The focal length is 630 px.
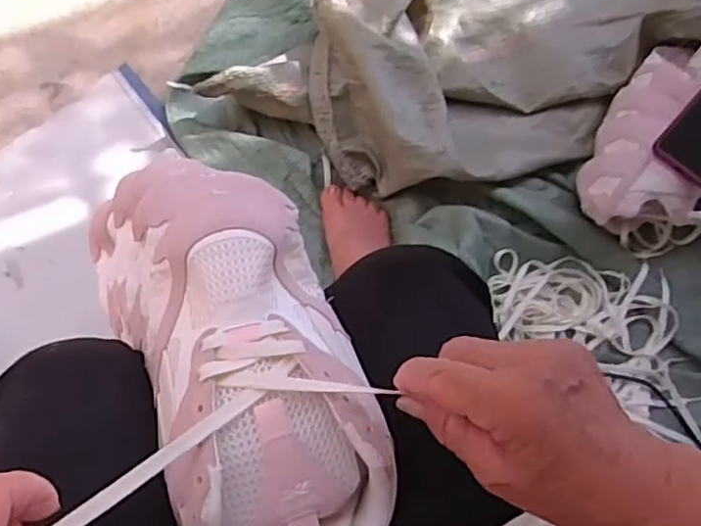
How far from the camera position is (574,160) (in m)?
0.852

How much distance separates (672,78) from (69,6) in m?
0.837

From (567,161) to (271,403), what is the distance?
65.3 centimetres

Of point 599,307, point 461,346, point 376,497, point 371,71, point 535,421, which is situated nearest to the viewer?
point 535,421

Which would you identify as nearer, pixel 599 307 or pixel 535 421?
pixel 535 421

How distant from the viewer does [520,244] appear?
2.685 ft

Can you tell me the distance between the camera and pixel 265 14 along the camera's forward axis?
2.997ft

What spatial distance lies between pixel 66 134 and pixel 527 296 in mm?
647

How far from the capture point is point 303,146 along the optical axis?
2.905ft

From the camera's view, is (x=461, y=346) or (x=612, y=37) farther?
(x=612, y=37)

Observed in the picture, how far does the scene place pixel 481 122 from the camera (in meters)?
0.852

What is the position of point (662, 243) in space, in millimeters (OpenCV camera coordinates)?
(402, -26, 865)

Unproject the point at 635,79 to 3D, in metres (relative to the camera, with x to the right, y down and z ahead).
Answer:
(0.364, -0.236, 0.848)

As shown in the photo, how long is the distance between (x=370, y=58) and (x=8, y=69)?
0.527 m

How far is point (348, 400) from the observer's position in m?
0.329

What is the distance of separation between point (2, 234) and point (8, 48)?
291mm

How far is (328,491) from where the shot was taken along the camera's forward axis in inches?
12.93

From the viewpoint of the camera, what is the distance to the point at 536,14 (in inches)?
35.33

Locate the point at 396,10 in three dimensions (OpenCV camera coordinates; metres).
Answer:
(0.055, -0.316, 0.795)

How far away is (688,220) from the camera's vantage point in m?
0.826

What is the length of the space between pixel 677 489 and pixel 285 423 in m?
0.173

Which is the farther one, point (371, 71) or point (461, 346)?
point (371, 71)

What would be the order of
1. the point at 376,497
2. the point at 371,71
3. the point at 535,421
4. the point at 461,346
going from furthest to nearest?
the point at 371,71, the point at 376,497, the point at 461,346, the point at 535,421
